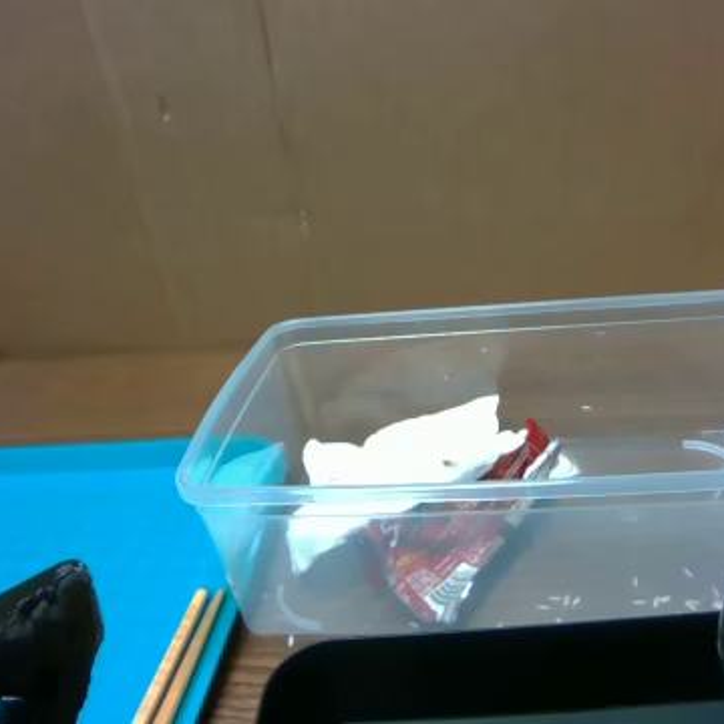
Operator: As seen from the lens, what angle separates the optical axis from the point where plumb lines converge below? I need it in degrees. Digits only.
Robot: 64
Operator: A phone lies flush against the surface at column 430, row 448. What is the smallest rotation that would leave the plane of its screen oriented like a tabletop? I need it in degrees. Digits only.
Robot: 9
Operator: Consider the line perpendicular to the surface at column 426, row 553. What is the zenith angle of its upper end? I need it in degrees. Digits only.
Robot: 84
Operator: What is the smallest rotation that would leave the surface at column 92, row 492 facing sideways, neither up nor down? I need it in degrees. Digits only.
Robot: 89
